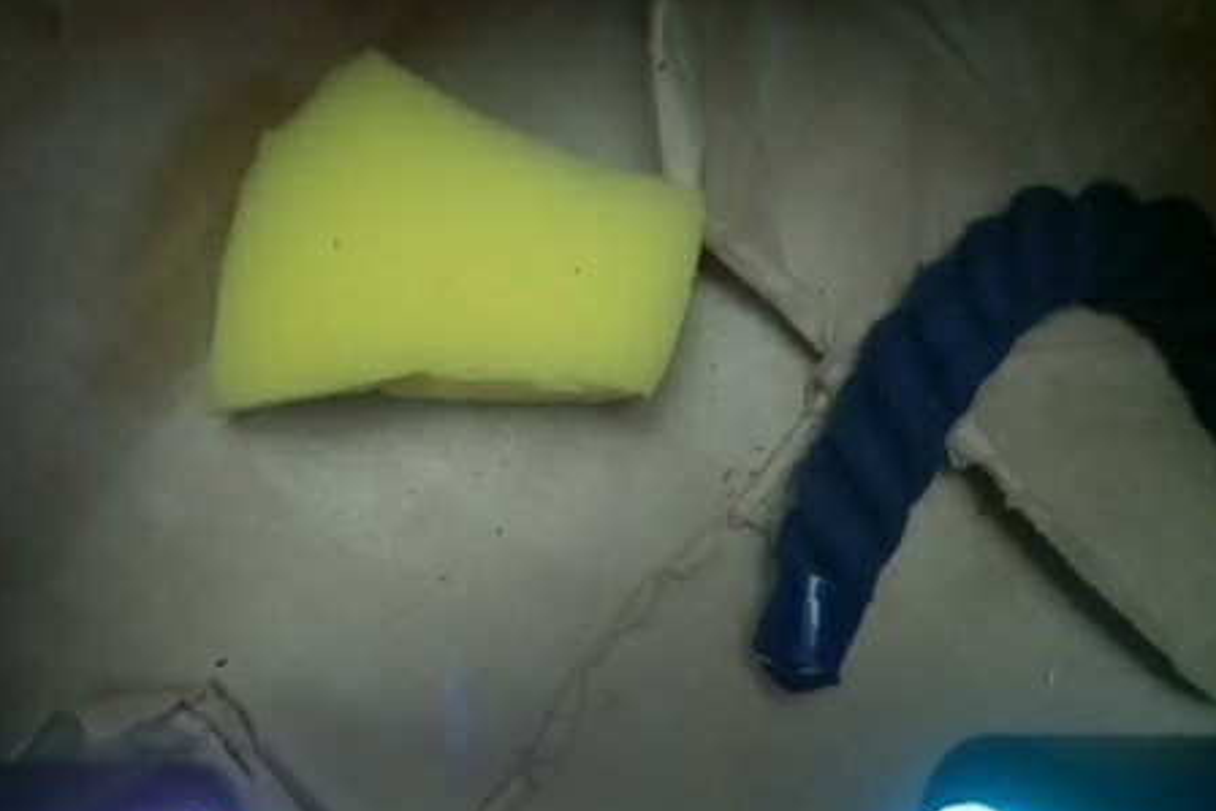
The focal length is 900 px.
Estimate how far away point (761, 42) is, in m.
0.129
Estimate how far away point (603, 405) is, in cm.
13.3
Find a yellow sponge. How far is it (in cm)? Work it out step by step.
Pixel: (424, 250)
Edge pixels: (232, 232), (702, 219)
Size in the image = √((702 − 232)² + (232 − 219)²) = 470 px
Real size ≈ 5.5 cm
Depth = focal length × real size / size in the image = 900 × 5.5 / 470 = 10.5 cm
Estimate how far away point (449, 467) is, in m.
0.131
